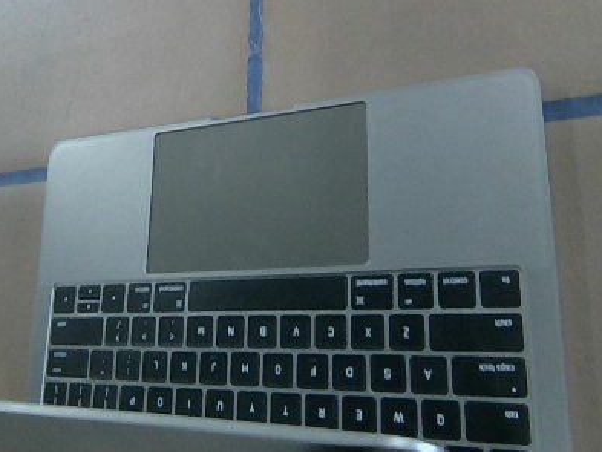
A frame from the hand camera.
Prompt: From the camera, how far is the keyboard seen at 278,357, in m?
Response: 0.361 meters.

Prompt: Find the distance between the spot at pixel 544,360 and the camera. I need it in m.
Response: The camera is 0.308 meters from the spot at pixel 544,360.

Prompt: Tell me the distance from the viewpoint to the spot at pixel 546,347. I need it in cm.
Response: Around 30.9 centimeters.

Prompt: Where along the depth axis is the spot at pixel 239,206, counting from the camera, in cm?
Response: I'd say 38.8 centimeters.

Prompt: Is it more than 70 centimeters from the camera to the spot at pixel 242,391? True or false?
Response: false

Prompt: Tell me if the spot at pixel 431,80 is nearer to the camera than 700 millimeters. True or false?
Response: true

